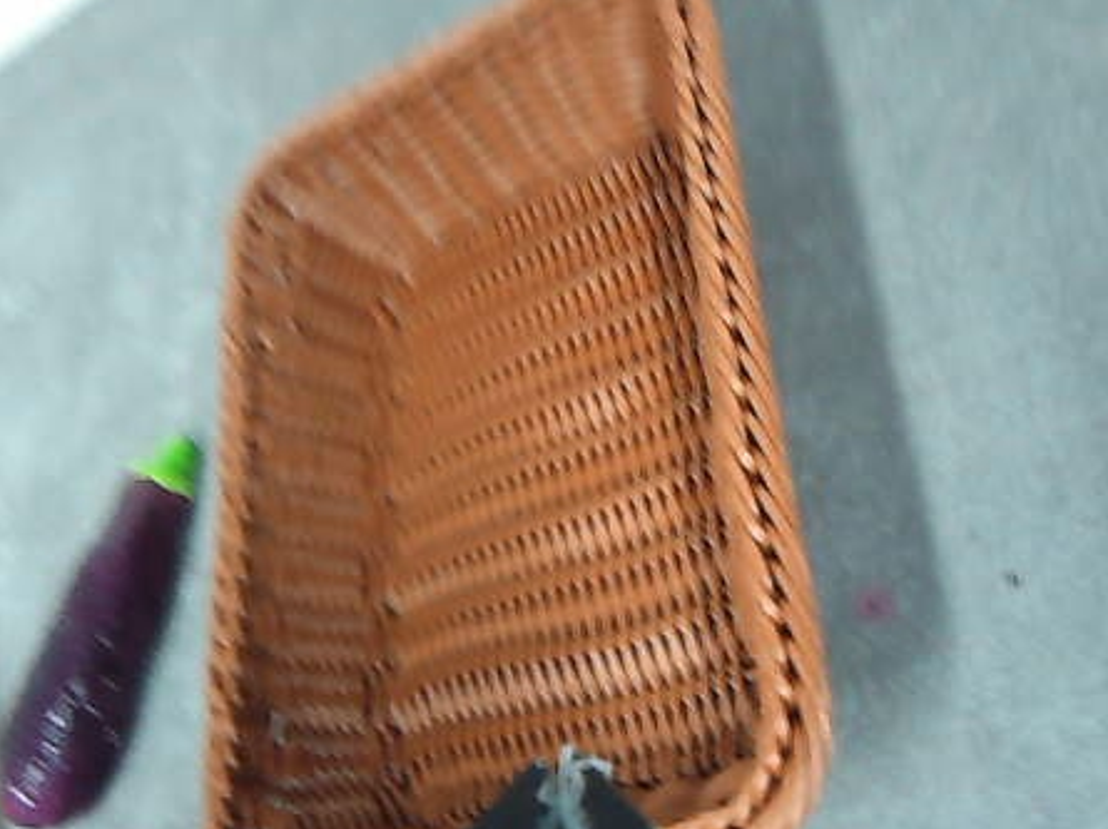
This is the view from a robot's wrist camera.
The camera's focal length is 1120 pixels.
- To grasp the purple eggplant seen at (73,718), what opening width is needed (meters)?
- Close to 0.039 meters.
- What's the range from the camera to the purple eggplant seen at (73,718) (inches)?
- I'd say 17.5 inches.
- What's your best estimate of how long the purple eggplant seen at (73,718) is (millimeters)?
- My estimate is 169 millimeters.
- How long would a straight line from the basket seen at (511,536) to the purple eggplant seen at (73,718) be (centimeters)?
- Around 20.3 centimeters, point to point.
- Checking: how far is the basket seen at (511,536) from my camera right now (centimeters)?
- 36.9 centimeters.
